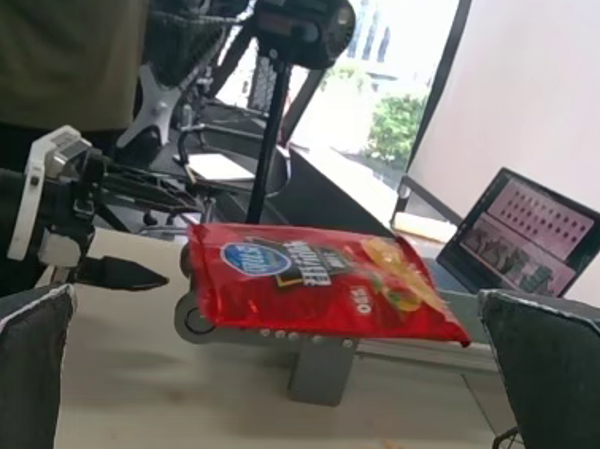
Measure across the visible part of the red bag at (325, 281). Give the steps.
Physical size ≈ 18.6 cm
Edge pixels: (194, 272), (435, 290)
Size in pixels = sqrt((435 - 194)^2 + (290 - 272)^2) = 242 px
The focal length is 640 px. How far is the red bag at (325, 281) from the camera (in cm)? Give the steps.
Distance = focal length * physical size / size in pixels = 640 * 18.6 / 242 = 49.2 cm
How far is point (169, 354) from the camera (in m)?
0.492
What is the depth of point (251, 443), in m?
0.416
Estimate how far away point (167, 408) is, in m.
0.431
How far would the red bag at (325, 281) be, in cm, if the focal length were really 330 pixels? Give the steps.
Distance = focal length * physical size / size in pixels = 330 * 18.6 / 242 = 25.4 cm
